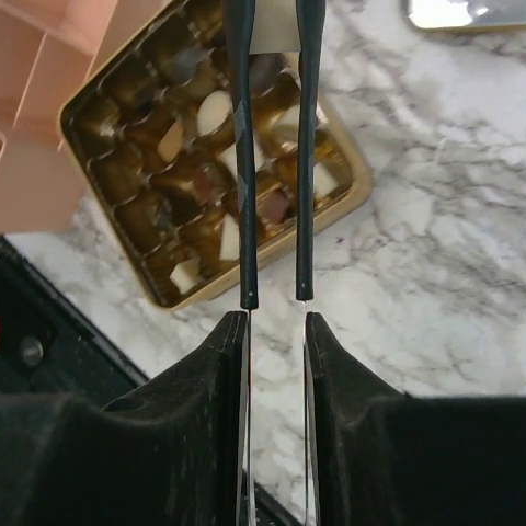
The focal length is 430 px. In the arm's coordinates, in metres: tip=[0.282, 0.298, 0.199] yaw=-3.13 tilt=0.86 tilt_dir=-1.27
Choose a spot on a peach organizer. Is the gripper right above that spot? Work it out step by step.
Peach organizer: pixel (11, 180)
Going straight down, the gripper lands at: (368, 278)
Offset right in the image ~ -0.260 m
Offset up in the image ~ 0.079 m
Image right, in the arm's axes = (cos(yaw), sin(yaw)) = (cos(-3.13), sin(-3.13)) = (-1.000, -0.012)
Image up, in the arm's axes = (-sin(yaw), cos(yaw)) = (0.012, -1.000)
Move = offset right * image right + offset up * image up = -0.260 * (-1.000, -0.012) + 0.079 * (0.012, -1.000) = (0.261, -0.076) m
Target = tip + move = (0.282, 0.298) + (0.261, -0.076) = (0.543, 0.222) m
Distance to move = sqrt(0.261**2 + (-0.076)**2) = 0.272 m
Lined up (within 0.02 m)? 0.272 >= 0.02, so no
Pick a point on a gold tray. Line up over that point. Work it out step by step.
Gold tray: pixel (155, 159)
Going straight down, the gripper lands at: (368, 278)
Offset right in the image ~ -0.157 m
Offset up in the image ~ 0.093 m
Image right, in the arm's axes = (cos(yaw), sin(yaw)) = (cos(-3.13), sin(-3.13)) = (-1.000, -0.012)
Image up, in the arm's axes = (-sin(yaw), cos(yaw)) = (0.012, -1.000)
Move = offset right * image right + offset up * image up = -0.157 * (-1.000, -0.012) + 0.093 * (0.012, -1.000) = (0.158, -0.091) m
Target = tip + move = (0.282, 0.298) + (0.158, -0.091) = (0.440, 0.207) m
Distance to move = sqrt(0.158**2 + (-0.091)**2) = 0.182 m
Lined up before moving (within 0.02 m)? 0.182 >= 0.02, so no
